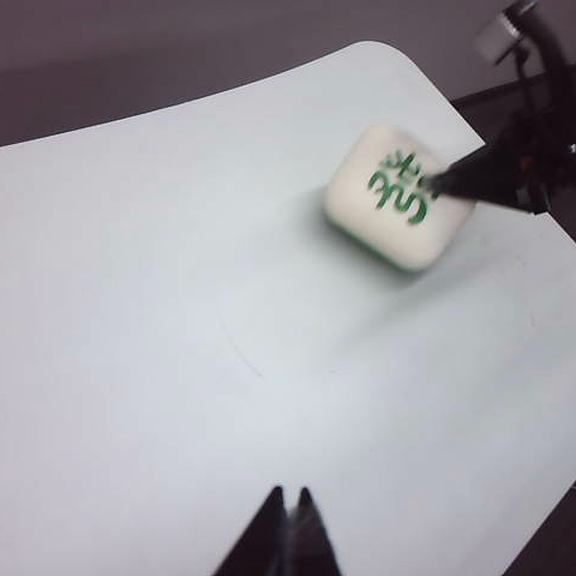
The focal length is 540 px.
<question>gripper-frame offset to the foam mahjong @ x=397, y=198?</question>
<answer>47 mm to the right; 54 mm down; 311 mm forward</answer>
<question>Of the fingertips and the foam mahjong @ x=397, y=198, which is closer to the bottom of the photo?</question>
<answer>the fingertips</answer>
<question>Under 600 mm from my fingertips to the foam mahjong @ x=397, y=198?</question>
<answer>yep</answer>
